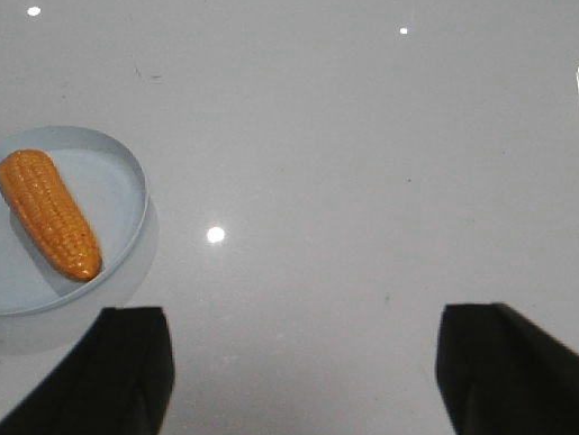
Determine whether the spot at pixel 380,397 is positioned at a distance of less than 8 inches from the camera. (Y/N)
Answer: N
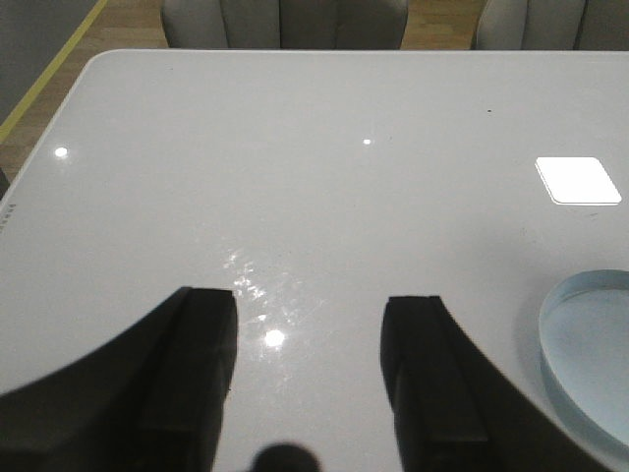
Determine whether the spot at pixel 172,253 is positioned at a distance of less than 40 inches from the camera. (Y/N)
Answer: Y
